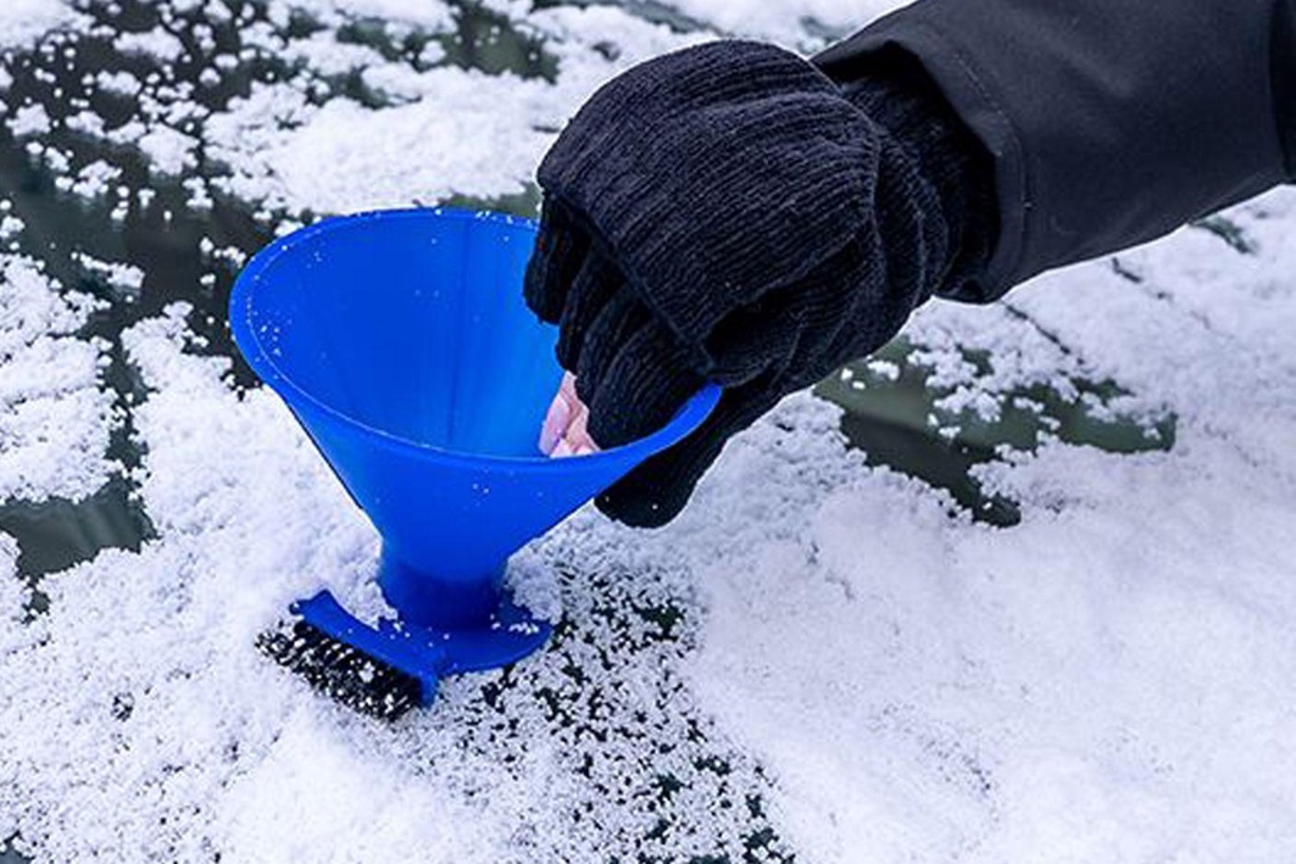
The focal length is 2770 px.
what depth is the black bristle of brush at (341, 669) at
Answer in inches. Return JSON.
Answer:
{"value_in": 32.4}
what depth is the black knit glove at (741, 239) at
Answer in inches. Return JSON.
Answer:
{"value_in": 31.5}
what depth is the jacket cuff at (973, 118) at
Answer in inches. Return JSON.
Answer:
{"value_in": 35.2}
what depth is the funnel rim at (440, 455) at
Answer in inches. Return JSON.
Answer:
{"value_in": 30.8}
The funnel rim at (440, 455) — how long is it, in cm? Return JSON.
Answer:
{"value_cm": 13.8}
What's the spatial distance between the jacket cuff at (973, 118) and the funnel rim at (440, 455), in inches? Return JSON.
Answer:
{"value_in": 8.9}
